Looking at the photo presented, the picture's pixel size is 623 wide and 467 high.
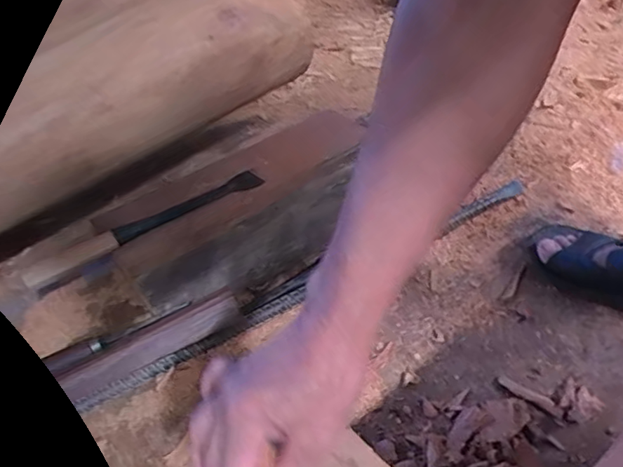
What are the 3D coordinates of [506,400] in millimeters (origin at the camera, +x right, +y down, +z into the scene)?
(220, 189, 620)

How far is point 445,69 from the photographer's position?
10.54 inches

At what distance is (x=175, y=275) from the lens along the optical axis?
2.393ft

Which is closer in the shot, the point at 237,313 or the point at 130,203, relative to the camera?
the point at 237,313

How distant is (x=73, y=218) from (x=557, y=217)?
779mm

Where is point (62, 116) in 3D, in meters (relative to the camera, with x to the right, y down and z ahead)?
(-0.301, -0.141, 0.662)

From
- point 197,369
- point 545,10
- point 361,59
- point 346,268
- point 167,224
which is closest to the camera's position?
point 545,10

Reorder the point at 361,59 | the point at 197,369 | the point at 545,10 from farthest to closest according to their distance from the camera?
1. the point at 361,59
2. the point at 197,369
3. the point at 545,10

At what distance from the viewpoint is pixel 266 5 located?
2.748 ft

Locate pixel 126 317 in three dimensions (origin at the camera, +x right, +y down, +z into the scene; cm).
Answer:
(-25.8, 11.8, 76.7)

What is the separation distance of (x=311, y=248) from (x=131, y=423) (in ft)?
1.079

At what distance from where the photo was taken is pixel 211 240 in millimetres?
750

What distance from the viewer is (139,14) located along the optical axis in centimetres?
74.4

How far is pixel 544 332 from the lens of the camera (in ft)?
2.280

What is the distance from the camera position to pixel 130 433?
639mm

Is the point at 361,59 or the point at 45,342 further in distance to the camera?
the point at 361,59

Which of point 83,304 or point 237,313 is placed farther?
point 83,304

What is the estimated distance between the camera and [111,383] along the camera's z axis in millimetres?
660

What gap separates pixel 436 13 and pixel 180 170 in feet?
2.671

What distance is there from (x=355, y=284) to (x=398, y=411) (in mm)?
370

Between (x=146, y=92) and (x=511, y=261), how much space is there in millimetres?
555

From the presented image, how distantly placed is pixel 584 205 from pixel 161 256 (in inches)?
25.34

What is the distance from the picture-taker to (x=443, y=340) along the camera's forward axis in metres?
0.698
